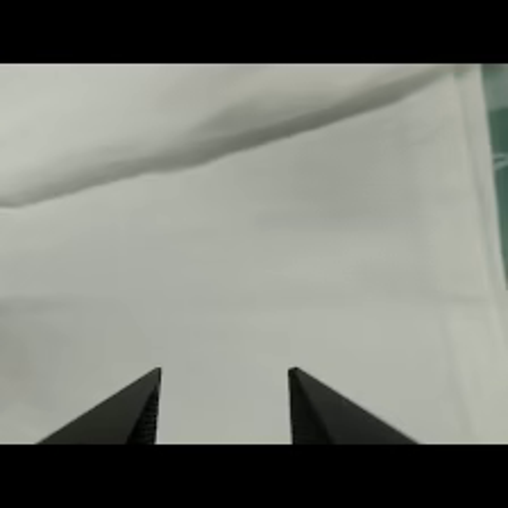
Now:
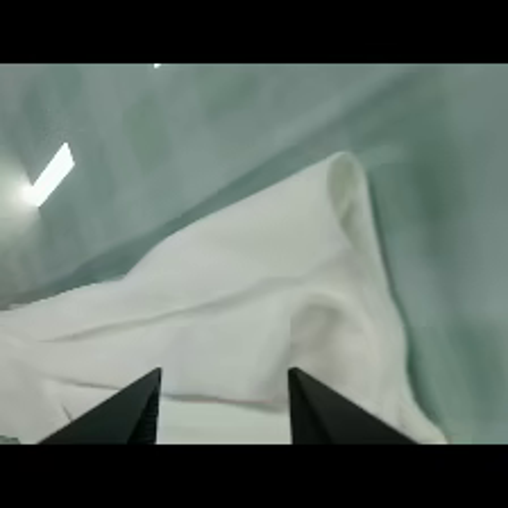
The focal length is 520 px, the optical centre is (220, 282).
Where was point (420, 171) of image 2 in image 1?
out of view
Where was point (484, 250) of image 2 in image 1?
out of view
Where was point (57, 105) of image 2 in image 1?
out of view
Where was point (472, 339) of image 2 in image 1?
out of view
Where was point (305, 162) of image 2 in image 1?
out of view
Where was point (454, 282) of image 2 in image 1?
out of view
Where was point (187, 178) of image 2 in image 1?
out of view
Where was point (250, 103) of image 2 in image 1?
out of view
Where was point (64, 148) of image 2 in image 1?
out of view
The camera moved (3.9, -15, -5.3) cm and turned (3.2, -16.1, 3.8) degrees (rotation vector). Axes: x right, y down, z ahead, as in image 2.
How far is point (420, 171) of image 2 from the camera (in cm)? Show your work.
Same point in image 1: out of view, so can't triangulate
Depth ≈ 19.1 cm
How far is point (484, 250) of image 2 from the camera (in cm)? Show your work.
Same point in image 1: out of view, so can't triangulate
Depth ≈ 18.2 cm
